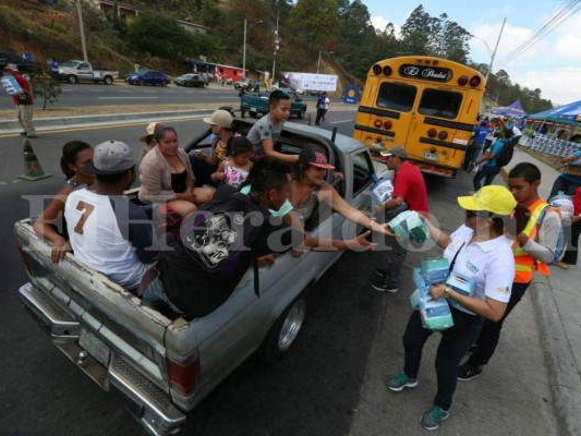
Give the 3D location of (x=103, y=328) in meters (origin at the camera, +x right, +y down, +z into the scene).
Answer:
(-1.17, 0.70, 2.07)

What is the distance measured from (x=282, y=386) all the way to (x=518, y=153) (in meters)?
22.2

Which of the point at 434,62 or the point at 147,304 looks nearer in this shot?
the point at 147,304

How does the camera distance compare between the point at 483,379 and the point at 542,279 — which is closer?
the point at 483,379

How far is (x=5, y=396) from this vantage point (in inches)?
94.1

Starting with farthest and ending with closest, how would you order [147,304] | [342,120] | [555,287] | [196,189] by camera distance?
[342,120]
[555,287]
[196,189]
[147,304]

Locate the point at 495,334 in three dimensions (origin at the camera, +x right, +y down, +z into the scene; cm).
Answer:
(179, 101, 273)

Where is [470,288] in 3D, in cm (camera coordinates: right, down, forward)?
(112, 44, 195)

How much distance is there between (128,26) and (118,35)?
1.96m

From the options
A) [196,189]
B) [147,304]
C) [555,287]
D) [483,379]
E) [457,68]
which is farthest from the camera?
[457,68]

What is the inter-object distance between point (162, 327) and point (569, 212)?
14.4 ft

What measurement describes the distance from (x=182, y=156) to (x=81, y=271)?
1863 mm

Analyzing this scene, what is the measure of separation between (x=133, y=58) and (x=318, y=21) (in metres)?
49.9

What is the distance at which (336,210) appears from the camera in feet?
10.5

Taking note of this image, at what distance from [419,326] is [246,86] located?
32817 mm

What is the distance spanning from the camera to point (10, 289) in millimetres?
3384

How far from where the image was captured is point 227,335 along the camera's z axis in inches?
76.9

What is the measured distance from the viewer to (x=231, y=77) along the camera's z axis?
5240 centimetres

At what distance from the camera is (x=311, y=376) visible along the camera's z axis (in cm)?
281

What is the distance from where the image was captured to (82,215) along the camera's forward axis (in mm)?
2043

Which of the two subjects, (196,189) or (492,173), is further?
(492,173)

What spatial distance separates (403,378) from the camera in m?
2.70

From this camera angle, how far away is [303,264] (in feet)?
9.19
